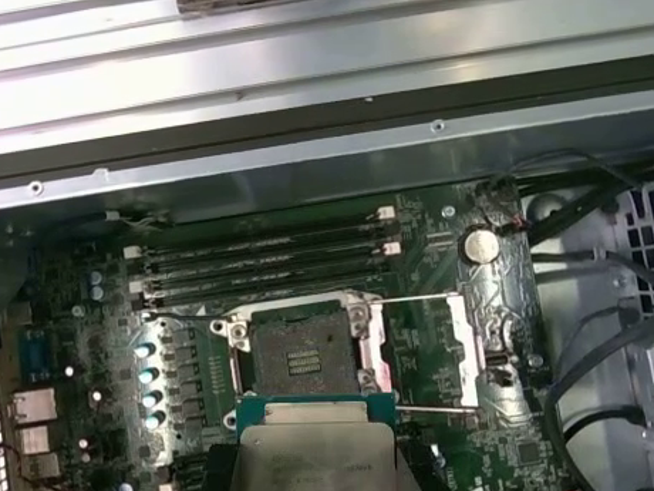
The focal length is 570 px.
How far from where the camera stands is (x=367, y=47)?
37.3cm

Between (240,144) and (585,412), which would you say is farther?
(585,412)

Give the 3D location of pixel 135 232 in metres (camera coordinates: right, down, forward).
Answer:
(-0.113, -0.008, 0.327)

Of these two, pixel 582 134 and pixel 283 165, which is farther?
pixel 582 134

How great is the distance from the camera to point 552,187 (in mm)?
363

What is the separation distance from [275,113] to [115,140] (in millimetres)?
55

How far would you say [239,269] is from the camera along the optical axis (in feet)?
1.09

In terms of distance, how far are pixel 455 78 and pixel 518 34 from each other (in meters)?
0.05

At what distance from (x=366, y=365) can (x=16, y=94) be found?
0.28 meters

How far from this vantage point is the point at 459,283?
1.116 feet

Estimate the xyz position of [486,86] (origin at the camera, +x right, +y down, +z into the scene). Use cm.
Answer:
(5.4, -5.4, 19.6)

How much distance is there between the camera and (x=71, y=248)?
1.076ft

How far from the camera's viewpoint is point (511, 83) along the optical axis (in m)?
0.20

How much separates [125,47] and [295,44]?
0.369ft

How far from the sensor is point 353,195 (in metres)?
0.34

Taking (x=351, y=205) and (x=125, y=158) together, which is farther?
(x=351, y=205)

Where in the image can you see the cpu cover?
[469,349]

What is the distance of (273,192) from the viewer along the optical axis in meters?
0.29
